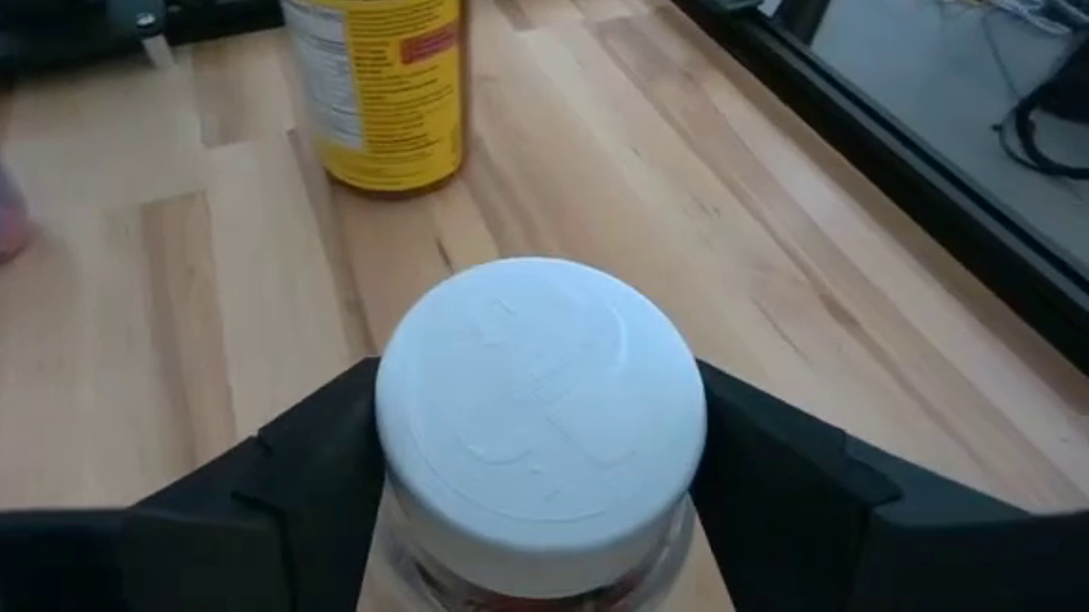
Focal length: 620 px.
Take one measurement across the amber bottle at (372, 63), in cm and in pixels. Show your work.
Physical size ≈ 6.6 cm
Endpoints: (297, 63), (467, 63)
Size in pixels = 467 − 297 = 170 px
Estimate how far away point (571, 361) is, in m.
0.09
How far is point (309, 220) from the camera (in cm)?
27.6
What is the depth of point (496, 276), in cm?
10.3
